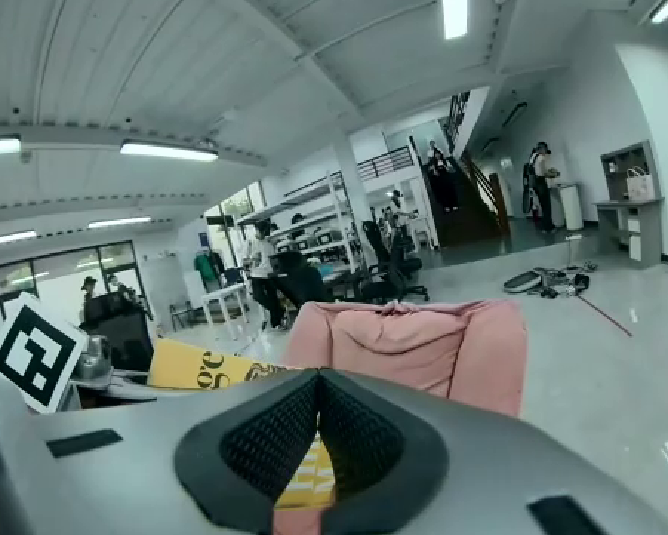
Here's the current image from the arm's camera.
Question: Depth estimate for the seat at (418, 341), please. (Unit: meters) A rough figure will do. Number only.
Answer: 0.5

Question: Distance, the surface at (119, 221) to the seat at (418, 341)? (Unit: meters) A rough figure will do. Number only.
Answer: 4.8

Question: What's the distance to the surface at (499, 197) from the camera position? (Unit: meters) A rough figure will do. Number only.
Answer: 3.7

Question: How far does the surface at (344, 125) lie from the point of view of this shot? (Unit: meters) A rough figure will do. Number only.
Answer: 2.9

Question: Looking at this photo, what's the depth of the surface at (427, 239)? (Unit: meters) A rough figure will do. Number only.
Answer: 4.5

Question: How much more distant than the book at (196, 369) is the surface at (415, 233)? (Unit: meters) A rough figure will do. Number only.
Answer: 4.4

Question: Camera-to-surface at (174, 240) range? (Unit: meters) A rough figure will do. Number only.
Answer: 4.4

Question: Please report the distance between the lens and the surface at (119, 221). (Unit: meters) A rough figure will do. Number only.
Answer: 3.0

